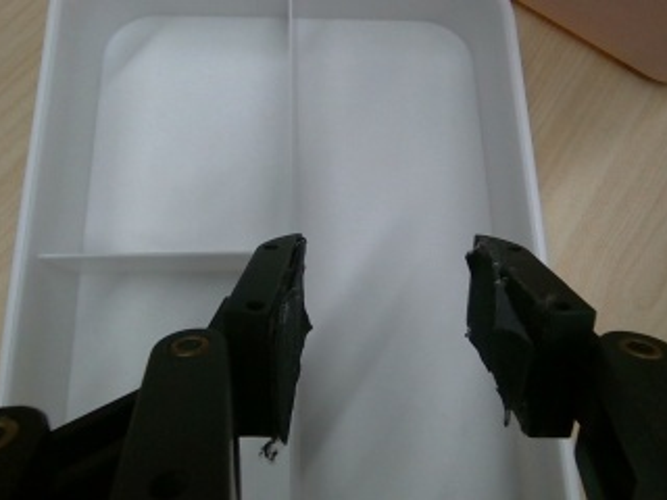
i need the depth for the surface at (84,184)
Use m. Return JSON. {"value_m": 0.165}
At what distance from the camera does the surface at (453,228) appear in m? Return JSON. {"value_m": 0.169}
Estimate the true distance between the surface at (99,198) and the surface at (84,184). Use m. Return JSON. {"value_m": 0.007}
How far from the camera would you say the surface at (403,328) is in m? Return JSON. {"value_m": 0.159}
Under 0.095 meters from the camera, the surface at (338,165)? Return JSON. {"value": false}
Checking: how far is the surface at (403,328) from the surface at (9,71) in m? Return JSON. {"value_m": 0.179}
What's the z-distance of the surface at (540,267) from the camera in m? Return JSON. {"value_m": 0.088}
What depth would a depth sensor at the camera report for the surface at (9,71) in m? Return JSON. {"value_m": 0.176}
